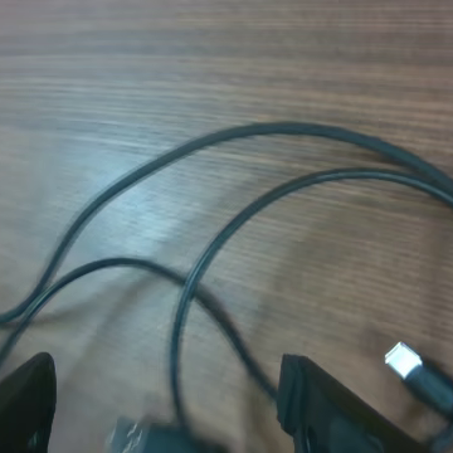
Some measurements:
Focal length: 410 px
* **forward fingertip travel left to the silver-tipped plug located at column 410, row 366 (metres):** 0.02
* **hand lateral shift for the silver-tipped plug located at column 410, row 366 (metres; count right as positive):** +0.07
